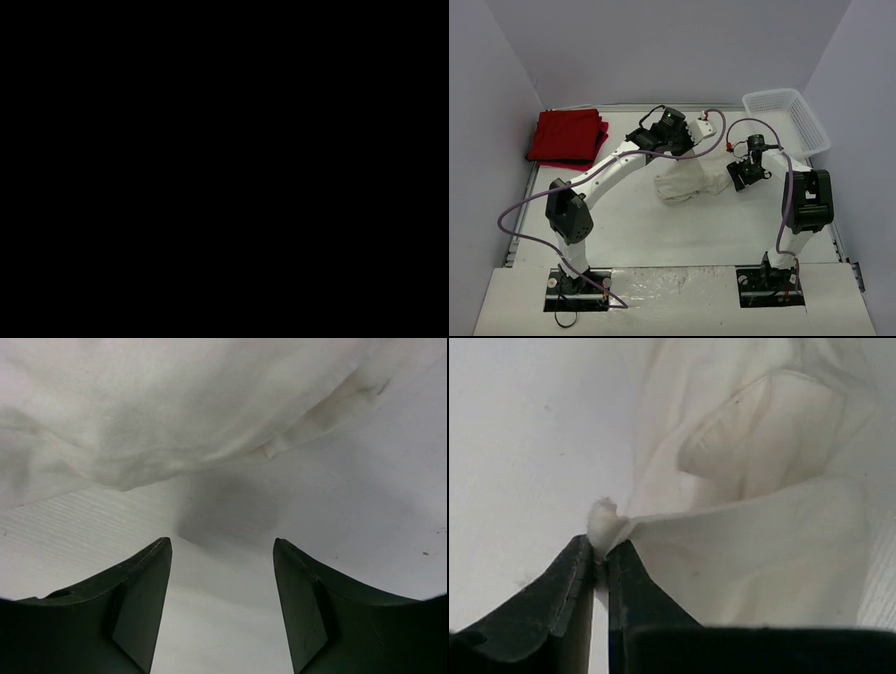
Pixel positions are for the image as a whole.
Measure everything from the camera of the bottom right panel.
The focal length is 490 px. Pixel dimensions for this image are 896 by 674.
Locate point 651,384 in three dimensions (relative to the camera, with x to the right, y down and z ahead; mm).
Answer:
(-15, -87, 346)

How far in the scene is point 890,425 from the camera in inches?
12.71

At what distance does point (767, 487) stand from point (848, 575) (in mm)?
76

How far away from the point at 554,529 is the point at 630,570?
0.883 ft

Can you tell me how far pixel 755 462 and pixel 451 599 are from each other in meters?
0.268

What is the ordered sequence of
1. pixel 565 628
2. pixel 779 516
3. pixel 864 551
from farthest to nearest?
pixel 864 551 → pixel 779 516 → pixel 565 628

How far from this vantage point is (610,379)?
1.169 feet

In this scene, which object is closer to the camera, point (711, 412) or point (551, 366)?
point (711, 412)

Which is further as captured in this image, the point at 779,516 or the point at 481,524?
the point at 481,524

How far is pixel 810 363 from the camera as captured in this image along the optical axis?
1.034 feet

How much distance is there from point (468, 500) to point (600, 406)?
13.5 cm

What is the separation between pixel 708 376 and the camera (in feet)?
1.050

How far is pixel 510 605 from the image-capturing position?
0.090 meters

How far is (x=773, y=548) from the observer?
0.299 metres

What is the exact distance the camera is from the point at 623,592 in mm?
97

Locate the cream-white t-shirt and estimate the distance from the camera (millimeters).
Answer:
(750, 471), 319 millimeters

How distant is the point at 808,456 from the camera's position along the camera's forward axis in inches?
12.62

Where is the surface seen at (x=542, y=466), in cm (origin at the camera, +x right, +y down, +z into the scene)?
(-10.1, -3.1, 36.8)
